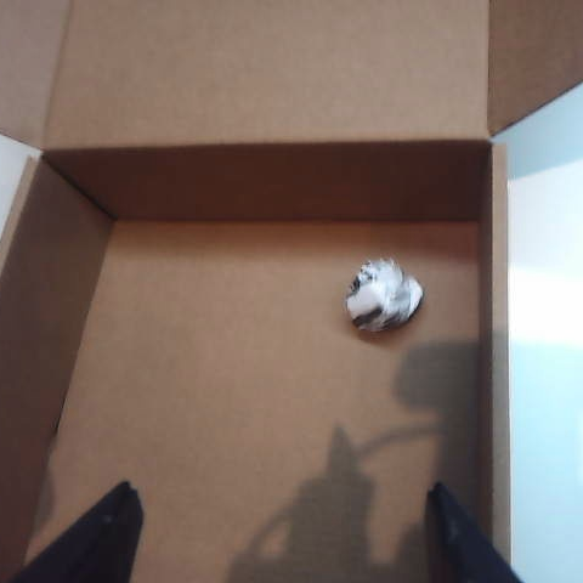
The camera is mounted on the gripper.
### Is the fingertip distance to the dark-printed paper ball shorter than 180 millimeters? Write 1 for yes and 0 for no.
1

